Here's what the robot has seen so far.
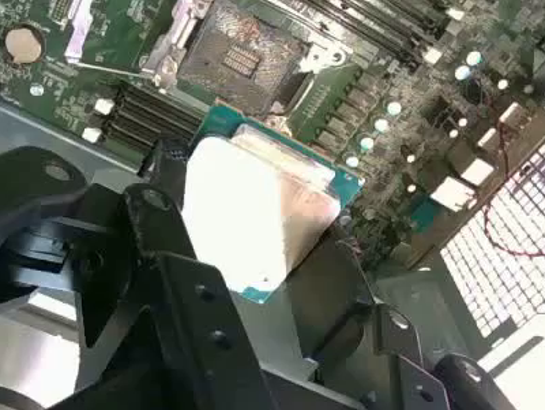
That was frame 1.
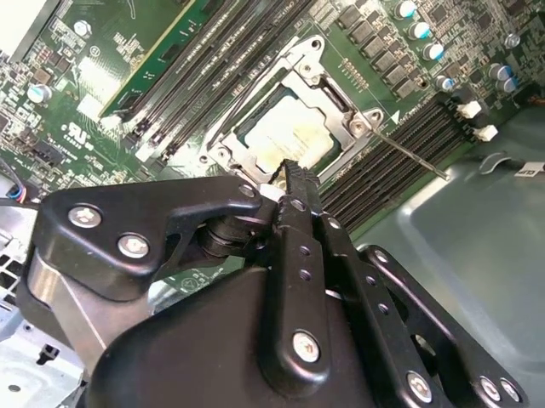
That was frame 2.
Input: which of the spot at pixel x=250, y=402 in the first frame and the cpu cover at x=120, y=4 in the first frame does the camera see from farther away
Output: the cpu cover at x=120, y=4 in the first frame
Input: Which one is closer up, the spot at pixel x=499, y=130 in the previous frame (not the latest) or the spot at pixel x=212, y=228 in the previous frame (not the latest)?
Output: the spot at pixel x=212, y=228 in the previous frame (not the latest)
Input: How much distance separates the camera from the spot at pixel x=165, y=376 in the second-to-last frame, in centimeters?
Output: 7.4 centimeters
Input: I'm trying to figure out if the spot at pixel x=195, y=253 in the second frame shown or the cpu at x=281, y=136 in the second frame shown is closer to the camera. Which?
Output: the spot at pixel x=195, y=253 in the second frame shown
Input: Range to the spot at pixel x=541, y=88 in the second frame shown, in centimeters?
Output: 19.8 centimeters
